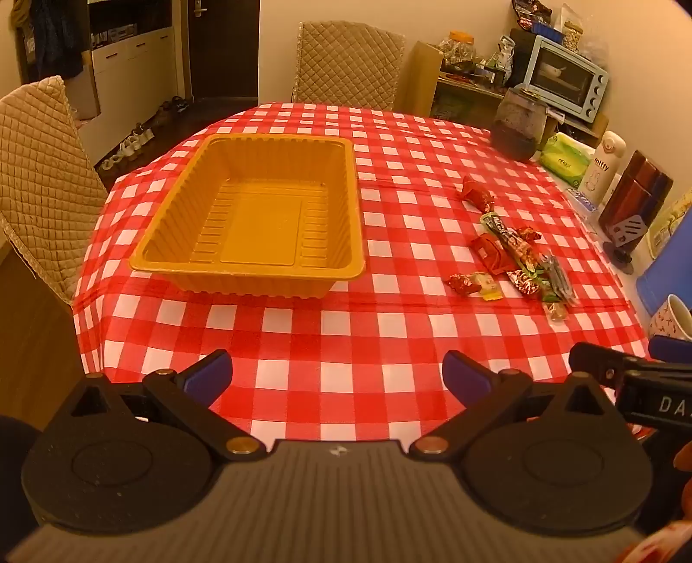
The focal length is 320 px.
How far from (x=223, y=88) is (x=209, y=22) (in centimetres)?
74.7

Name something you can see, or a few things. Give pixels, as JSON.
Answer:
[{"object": "empty orange plastic tray", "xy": [164, 256]}]

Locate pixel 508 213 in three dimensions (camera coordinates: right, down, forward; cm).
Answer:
(28.4, -10.0, 47.5)

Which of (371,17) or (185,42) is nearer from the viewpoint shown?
(371,17)

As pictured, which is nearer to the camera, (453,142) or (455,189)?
(455,189)

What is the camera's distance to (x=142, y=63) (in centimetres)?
183.5

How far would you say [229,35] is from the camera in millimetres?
2322

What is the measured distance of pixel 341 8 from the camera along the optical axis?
1.080 metres

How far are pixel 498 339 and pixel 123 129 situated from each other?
8.791 feet

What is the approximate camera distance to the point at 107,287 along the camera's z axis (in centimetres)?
29.8

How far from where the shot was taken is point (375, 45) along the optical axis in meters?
1.047

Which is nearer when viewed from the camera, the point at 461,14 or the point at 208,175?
the point at 208,175

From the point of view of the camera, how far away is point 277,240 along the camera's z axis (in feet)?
1.226

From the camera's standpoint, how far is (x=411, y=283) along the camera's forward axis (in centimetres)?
34.8

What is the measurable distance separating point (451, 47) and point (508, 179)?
36.07 inches

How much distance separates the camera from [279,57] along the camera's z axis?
1262mm

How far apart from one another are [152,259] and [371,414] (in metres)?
0.243

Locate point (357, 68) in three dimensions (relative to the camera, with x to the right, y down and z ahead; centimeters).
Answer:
(8.1, -82.9, 111.4)
